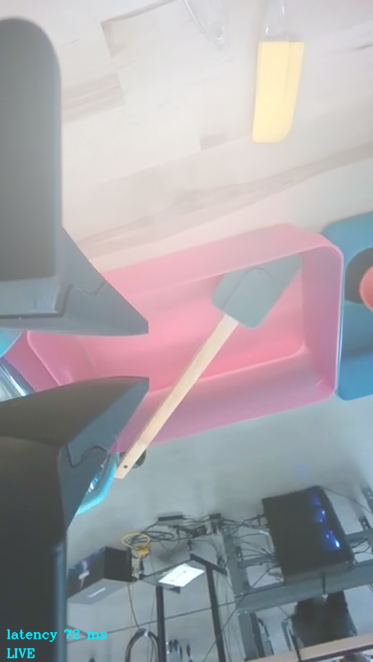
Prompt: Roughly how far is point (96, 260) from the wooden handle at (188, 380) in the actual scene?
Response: 14.3 cm

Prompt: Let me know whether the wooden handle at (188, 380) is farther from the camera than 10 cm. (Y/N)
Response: Y

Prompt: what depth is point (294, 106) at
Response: 24.3 cm

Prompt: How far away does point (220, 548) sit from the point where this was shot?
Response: 274.8 cm

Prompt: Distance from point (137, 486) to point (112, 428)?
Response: 232.3 cm

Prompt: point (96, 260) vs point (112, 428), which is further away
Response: point (96, 260)

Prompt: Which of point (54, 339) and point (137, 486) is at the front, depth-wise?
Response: point (54, 339)

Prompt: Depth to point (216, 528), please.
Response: 258.0 cm

